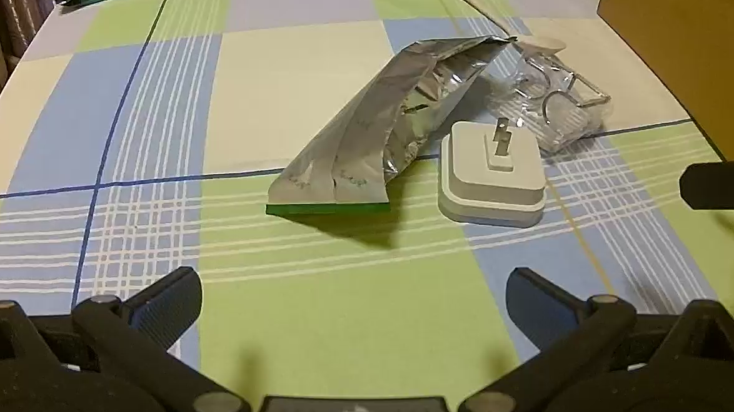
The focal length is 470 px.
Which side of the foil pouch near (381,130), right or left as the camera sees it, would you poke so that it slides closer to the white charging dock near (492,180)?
Left.
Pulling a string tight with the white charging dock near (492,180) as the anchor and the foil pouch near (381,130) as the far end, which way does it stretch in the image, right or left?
Left.
